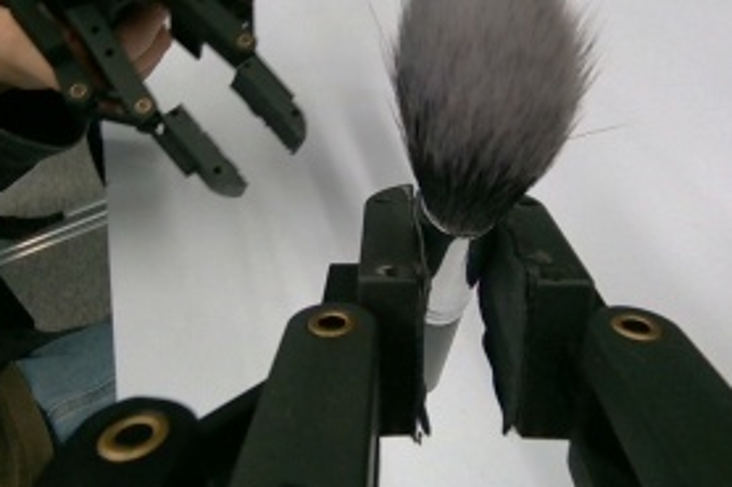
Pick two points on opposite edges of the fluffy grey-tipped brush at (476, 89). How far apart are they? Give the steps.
Real span ≈ 2.3 cm
Edge pixels: (396, 89), (585, 89)
Span in the image = 585 − 396 = 189 px
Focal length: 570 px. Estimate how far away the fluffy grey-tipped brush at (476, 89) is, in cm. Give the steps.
Depth = focal length × real span ÷ span in the image = 570 × 2.3 ÷ 189 = 6.9 cm
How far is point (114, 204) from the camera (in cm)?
37.9
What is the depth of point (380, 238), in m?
0.085
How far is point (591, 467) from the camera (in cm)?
7.0
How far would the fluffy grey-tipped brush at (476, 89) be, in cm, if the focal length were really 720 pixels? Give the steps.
Depth = focal length × real span ÷ span in the image = 720 × 2.3 ÷ 189 = 8.8 cm
